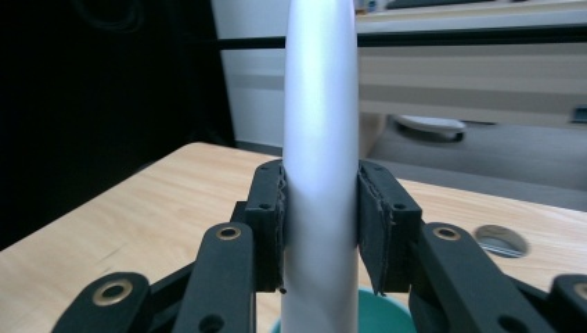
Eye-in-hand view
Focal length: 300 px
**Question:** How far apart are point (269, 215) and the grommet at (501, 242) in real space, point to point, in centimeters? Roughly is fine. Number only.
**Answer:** 34

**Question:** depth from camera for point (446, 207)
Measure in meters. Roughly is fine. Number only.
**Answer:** 0.37

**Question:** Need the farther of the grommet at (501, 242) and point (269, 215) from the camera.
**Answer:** grommet at (501, 242)

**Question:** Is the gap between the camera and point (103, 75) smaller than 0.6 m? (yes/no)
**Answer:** no

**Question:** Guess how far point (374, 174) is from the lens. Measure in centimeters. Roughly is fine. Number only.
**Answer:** 9

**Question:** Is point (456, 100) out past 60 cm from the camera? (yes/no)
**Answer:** yes

